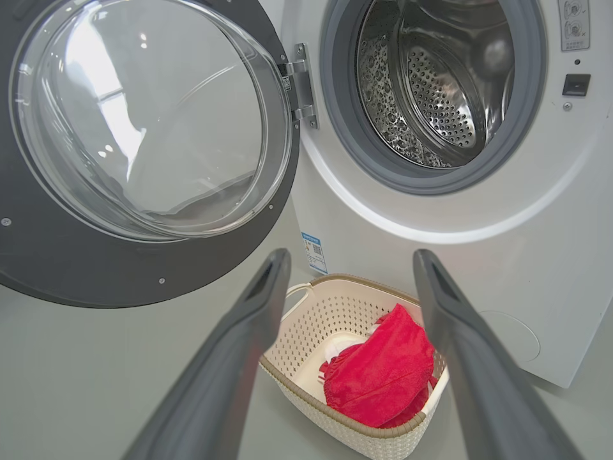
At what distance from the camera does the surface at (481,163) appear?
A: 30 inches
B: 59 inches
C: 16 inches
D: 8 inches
C
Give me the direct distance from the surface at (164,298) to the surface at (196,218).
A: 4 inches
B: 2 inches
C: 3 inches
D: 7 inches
A
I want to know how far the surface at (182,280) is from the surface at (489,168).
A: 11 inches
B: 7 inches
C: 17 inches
C
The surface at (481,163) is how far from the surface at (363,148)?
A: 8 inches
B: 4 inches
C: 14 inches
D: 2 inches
A
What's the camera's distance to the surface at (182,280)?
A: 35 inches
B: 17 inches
B
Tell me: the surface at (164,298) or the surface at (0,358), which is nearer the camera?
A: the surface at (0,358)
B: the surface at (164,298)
B
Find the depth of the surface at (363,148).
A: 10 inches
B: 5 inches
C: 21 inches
C
